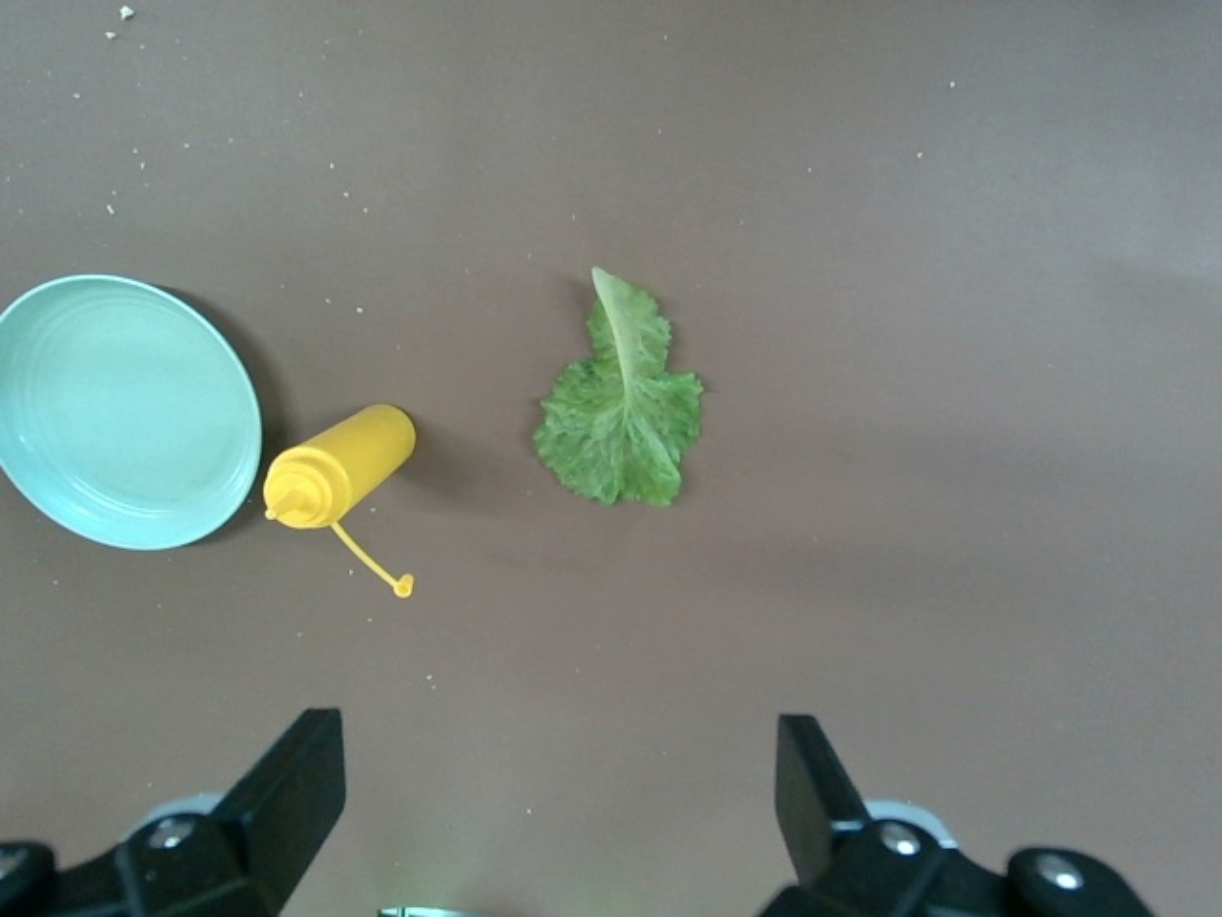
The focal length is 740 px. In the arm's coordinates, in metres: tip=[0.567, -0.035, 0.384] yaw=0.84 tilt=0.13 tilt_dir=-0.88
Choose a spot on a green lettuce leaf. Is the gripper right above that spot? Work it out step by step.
Green lettuce leaf: at (621, 419)
Where the gripper would land: (604, 418)
Error right in the picture: about 0.012 m
Error up in the picture: about -0.001 m
Picture right, in the arm's axes = (cos(yaw), sin(yaw)) = (cos(0.84), sin(0.84)) = (0.667, 0.745)
Picture up, in the arm's axes = (-sin(yaw), cos(yaw)) = (-0.745, 0.667)
Move = error right * picture right + error up * picture up = 0.012 * (0.667, 0.745) + (-0.001) * (-0.745, 0.667) = (0.009, 0.008) m
Goal = tip + move = (0.567, -0.035) + (0.009, 0.008) = (0.576, -0.027) m
Distance to move = sqrt(0.009^2 + 0.008^2) = 0.012 m
Lined up (within 0.02 m)? 0.012 < 0.02, so yes
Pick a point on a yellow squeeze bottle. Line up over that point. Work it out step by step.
Yellow squeeze bottle: at (325, 476)
Where the gripper would land: (604, 418)
Error right in the picture: about -0.148 m
Error up in the picture: about -0.007 m
Picture right, in the arm's axes = (cos(yaw), sin(yaw)) = (cos(0.84), sin(0.84)) = (0.667, 0.745)
Picture up, in the arm's axes = (-sin(yaw), cos(yaw)) = (-0.745, 0.667)
Move = error right * picture right + error up * picture up = -0.148 * (0.667, 0.745) + (-0.007) * (-0.745, 0.667) = (-0.094, -0.115) m
Goal = tip + move = (0.567, -0.035) + (-0.094, -0.115) = (0.473, -0.150) m
Distance to move = sqrt((-0.094)^2 + (-0.115)^2) = 0.149 m
Lined up before the move (within 0.02 m)? 0.149 >= 0.02, so no
